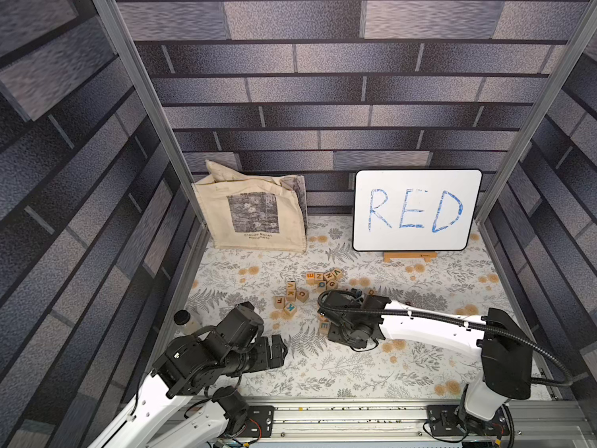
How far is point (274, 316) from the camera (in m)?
0.951
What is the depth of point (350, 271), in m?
1.062
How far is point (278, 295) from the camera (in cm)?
99.9
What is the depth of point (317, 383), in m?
0.820
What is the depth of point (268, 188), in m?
0.947
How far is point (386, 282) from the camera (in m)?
1.036
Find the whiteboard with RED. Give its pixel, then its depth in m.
(421, 209), 0.984 m
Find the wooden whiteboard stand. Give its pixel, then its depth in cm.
(387, 256), 106.8 cm
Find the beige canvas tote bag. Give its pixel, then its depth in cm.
(239, 209), 100.8 cm
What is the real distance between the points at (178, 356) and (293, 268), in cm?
63.7
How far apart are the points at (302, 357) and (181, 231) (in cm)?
66.0
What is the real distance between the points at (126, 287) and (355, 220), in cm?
71.3
